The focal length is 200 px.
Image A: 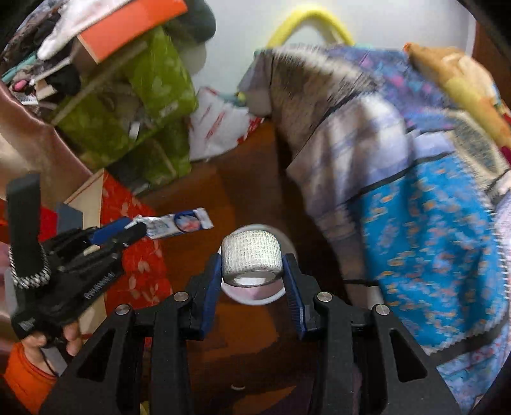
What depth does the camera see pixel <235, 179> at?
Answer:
77.9 centimeters
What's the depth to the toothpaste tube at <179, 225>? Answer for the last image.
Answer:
21.2 centimeters
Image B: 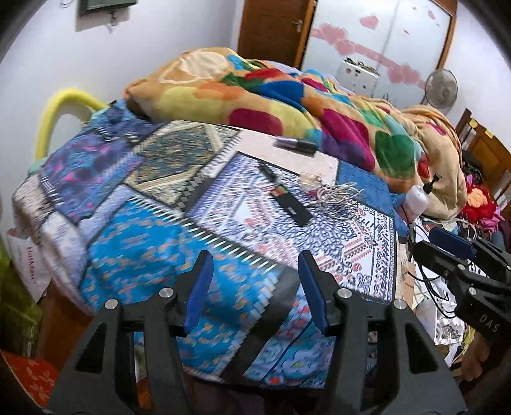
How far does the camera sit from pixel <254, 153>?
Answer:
36.4 centimeters
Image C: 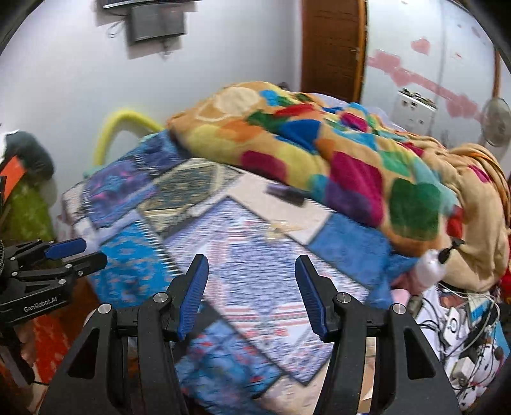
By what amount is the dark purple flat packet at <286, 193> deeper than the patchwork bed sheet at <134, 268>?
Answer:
9.2 centimeters
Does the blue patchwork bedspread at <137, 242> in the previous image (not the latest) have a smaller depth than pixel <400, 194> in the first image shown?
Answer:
No
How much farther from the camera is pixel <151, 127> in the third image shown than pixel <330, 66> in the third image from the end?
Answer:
88.9 centimeters
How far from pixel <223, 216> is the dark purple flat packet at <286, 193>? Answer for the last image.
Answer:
13.3 centimeters
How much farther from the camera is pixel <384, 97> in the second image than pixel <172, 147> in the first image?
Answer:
84.9 centimeters
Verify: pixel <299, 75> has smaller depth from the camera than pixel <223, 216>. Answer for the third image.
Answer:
No
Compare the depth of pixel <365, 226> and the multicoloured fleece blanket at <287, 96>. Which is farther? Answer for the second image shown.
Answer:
The multicoloured fleece blanket at <287, 96>
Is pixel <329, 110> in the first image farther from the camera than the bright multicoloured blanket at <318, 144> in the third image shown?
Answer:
No
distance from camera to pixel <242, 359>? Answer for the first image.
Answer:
49.0 centimeters
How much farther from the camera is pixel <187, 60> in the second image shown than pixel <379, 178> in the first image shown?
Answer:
33.4 centimeters
